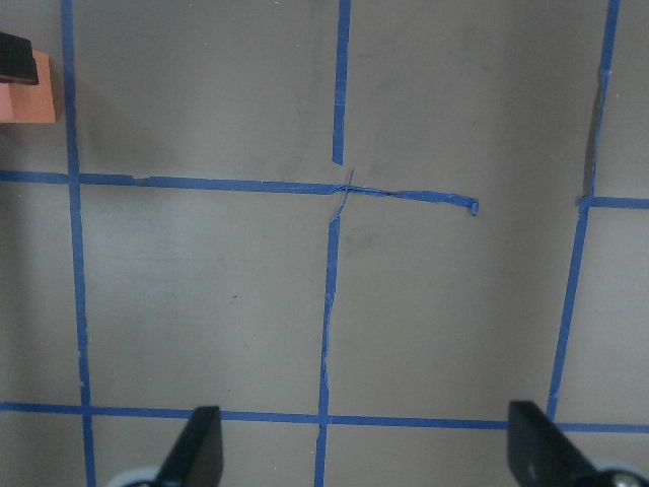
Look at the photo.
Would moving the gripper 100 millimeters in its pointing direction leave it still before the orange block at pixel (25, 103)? Yes
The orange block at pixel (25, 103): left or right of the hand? Left
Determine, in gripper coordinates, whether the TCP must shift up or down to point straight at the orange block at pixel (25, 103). Up
